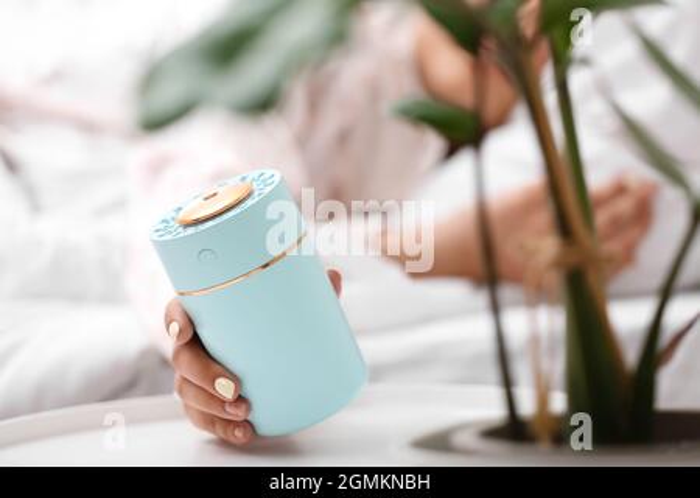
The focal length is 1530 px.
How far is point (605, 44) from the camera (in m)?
0.859
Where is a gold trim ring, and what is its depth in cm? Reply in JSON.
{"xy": [246, 273], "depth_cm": 80.6}
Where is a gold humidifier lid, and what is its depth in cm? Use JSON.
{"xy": [215, 203], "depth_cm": 81.4}
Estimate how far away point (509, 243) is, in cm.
85.1
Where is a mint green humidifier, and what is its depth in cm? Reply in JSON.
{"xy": [263, 301], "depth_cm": 81.3}
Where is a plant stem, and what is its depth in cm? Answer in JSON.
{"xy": [581, 285], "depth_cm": 81.1}
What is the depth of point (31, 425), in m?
0.909
